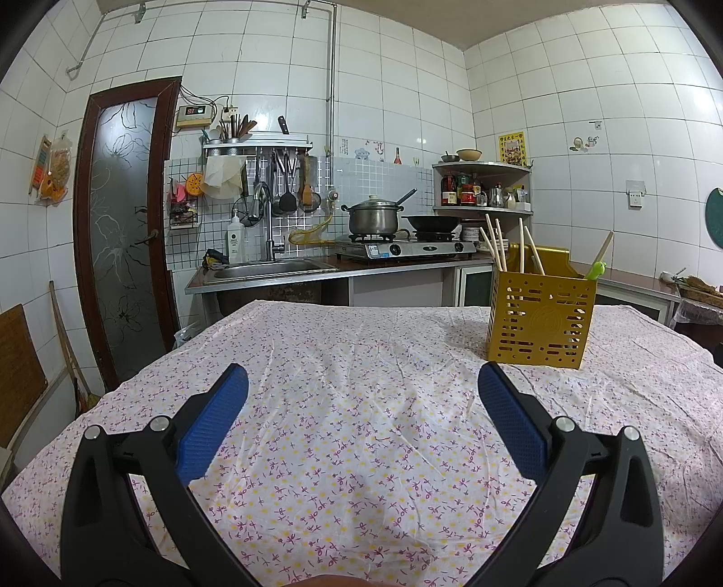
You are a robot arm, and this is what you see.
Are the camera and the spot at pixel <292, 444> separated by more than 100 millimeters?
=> Yes.
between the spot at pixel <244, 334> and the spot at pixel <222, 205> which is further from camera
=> The spot at pixel <222, 205>, I'd say.
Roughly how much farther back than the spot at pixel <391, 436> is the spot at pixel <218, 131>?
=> Depth difference is 915 millimeters.
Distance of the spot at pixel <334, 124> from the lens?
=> Approximately 1495 millimeters.
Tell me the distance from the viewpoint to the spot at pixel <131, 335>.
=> The depth is 1192 millimeters.
